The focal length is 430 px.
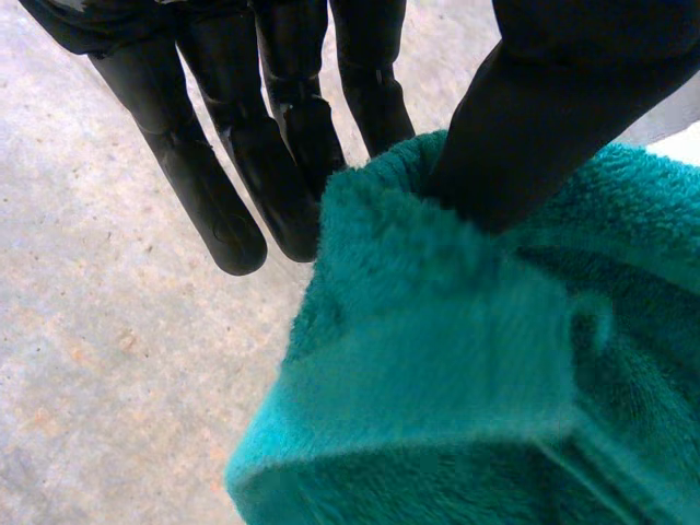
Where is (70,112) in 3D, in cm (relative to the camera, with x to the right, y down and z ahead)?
(-42.6, -23.4, 64.6)

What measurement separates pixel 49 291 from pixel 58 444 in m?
0.21

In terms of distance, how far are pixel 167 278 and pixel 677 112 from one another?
46.38 inches

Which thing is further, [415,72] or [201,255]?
[415,72]

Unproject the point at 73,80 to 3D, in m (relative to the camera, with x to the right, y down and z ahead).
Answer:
(-0.426, -0.286, 0.653)

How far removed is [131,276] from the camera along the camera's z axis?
2.108ft

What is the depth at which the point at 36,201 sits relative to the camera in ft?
2.03

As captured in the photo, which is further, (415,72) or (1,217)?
(415,72)

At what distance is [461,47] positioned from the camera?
34.00 inches

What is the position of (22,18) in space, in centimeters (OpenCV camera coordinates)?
(-49.5, -37.4, 64.3)

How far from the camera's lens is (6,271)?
0.60 meters

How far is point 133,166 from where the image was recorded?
0.66m

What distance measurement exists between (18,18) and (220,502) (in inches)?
31.00

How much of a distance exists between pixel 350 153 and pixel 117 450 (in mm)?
592

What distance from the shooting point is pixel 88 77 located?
25.96 inches

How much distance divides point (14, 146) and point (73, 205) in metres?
0.12

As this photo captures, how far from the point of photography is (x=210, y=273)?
0.68 meters

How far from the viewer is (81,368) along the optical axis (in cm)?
60.9

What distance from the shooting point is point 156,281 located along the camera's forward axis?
0.65 meters

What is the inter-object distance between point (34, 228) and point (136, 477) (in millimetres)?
388
